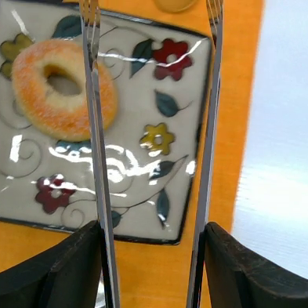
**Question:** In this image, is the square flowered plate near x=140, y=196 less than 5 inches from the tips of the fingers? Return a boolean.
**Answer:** false

